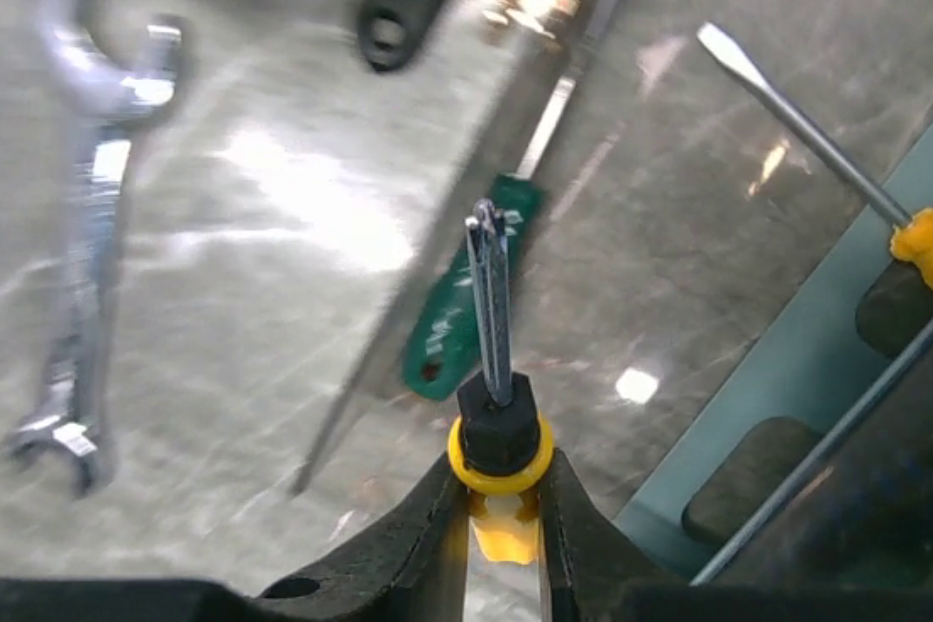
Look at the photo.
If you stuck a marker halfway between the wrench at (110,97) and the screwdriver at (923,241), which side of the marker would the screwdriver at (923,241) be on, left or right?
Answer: Right
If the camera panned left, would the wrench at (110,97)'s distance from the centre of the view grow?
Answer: No
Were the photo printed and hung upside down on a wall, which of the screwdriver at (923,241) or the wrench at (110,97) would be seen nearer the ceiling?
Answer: The screwdriver
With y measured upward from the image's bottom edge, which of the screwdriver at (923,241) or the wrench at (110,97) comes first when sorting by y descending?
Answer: The wrench
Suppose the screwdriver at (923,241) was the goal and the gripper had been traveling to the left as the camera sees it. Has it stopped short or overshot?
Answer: Overshot
